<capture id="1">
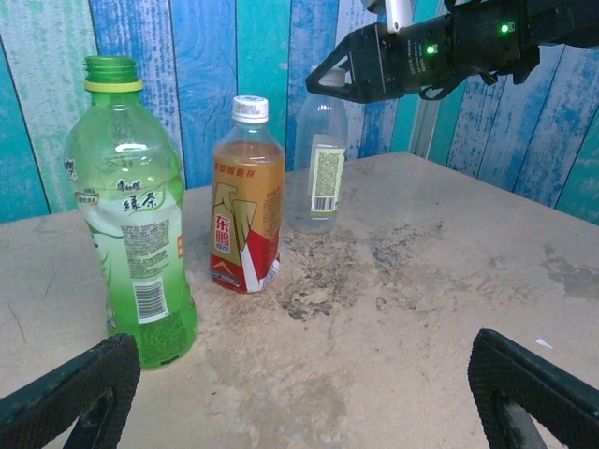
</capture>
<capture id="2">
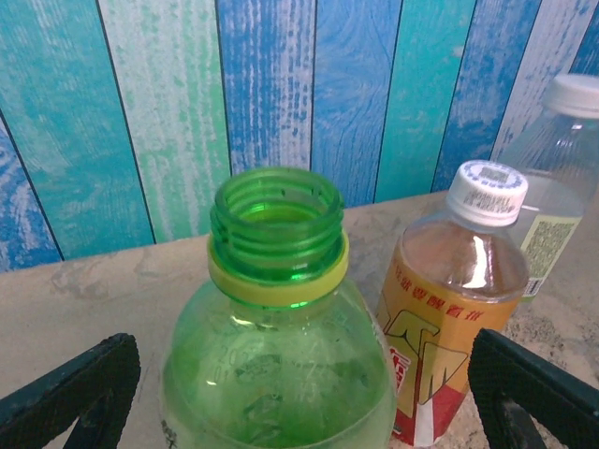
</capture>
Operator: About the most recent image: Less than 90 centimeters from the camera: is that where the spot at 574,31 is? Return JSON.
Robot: {"result": true}
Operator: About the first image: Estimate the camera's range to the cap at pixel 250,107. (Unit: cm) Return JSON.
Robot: {"result_cm": 29.7}
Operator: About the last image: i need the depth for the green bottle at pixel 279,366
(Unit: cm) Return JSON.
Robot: {"result_cm": 7.7}
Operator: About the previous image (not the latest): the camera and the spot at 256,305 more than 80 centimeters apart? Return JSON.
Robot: {"result": false}
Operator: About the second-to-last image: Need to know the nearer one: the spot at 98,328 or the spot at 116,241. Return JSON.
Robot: {"result": "spot at 116,241"}
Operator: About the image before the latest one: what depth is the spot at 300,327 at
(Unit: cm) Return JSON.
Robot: {"result_cm": 33.2}
